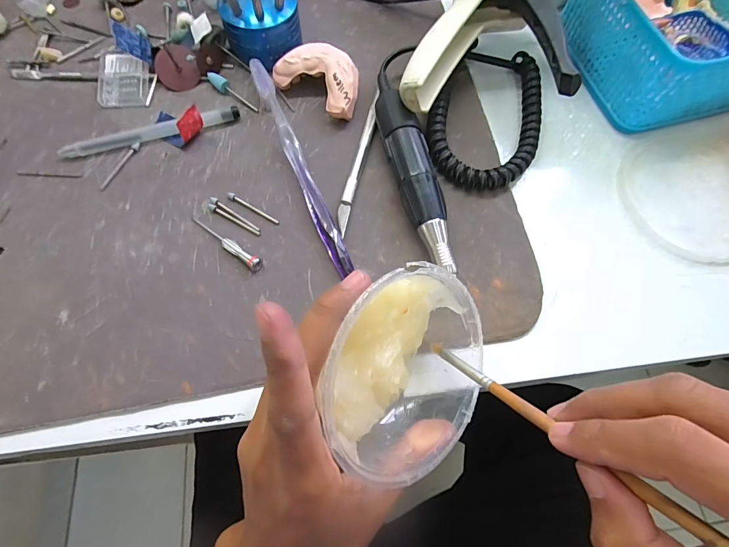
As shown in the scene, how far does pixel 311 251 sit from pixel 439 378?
0.367ft

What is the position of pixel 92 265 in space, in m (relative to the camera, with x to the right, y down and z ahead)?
(-0.172, -0.005, 0.238)

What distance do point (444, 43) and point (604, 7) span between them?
0.133 metres

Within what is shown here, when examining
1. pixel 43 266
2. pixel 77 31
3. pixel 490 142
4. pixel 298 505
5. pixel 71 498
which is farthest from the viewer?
pixel 71 498

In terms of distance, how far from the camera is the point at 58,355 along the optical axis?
0.219 m

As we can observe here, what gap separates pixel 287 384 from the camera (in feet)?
0.428

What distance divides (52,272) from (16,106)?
14.8cm

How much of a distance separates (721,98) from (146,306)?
1.384 ft

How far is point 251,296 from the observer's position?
9.28 inches

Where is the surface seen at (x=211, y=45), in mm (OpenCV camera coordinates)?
(-118, -176, 290)

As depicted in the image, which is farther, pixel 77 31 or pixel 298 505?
pixel 77 31

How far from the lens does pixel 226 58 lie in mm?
303

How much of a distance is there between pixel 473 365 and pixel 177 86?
29.4 cm

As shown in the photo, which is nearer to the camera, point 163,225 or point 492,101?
point 163,225

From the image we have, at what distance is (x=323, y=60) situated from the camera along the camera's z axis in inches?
10.90

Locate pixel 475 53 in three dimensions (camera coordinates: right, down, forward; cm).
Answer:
(9.4, -18.6, 31.9)

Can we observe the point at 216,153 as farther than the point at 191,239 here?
Yes

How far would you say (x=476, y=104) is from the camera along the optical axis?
0.293 meters

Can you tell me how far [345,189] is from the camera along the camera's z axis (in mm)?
259

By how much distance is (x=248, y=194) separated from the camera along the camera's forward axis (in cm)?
26.1

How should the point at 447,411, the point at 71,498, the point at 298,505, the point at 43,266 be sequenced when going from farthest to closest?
the point at 71,498, the point at 43,266, the point at 447,411, the point at 298,505

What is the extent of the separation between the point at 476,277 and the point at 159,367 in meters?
0.201

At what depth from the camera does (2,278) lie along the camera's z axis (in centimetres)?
23.5
